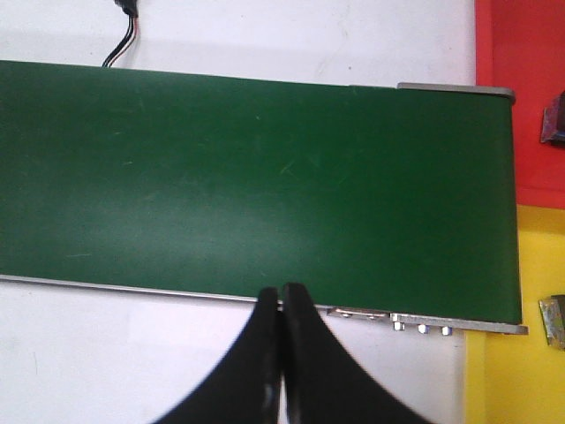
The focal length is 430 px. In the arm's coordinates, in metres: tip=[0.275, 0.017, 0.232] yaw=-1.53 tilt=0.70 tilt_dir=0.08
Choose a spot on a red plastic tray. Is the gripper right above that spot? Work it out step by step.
Red plastic tray: pixel (521, 33)
Going straight down, the gripper lands at: (300, 339)
Gap right in the image: about 0.202 m
Gap up in the image: about 0.253 m
Image right, in the arm's axes = (cos(yaw), sin(yaw)) = (cos(-1.53), sin(-1.53)) = (0.041, -0.999)
Image up, in the arm's axes = (-sin(yaw), cos(yaw)) = (0.999, 0.041)
Move = gap right * image right + gap up * image up = 0.202 * (0.041, -0.999) + 0.253 * (0.999, 0.041) = (0.261, -0.191) m
New position = tip + move = (0.275, 0.017) + (0.261, -0.191) = (0.536, -0.174) m
Distance to move = sqrt(0.261^2 + (-0.191)^2) = 0.323 m
Lined up (within 0.02 m)? 0.323 >= 0.02, so no
